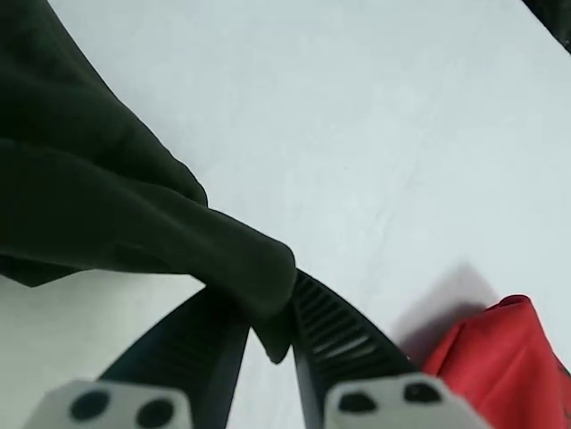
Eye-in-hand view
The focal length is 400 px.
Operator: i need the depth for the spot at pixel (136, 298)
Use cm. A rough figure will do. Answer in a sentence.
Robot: I'd estimate 17 centimetres.
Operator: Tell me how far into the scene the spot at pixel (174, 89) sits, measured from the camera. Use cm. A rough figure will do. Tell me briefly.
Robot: Depth: 18 centimetres.
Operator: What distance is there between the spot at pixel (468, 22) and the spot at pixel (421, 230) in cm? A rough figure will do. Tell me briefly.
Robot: approx 15 centimetres
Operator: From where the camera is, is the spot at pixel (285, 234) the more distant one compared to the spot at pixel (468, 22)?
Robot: no
